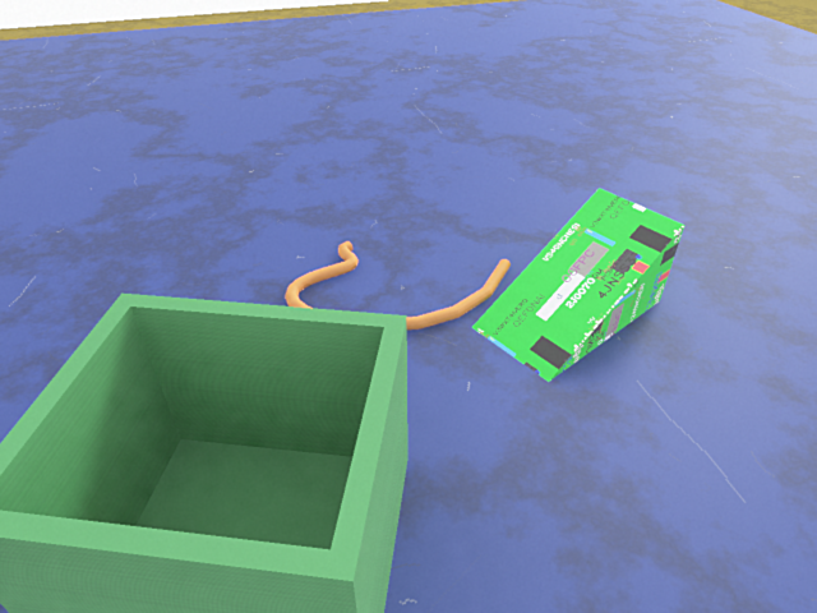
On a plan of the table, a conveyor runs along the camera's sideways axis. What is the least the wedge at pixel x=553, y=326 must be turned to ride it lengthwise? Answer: about 40°
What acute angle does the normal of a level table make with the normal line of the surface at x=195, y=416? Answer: about 90°
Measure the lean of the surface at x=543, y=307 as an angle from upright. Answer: about 63°
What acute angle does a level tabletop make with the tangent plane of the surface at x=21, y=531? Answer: about 0°
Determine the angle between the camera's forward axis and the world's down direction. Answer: about 51°
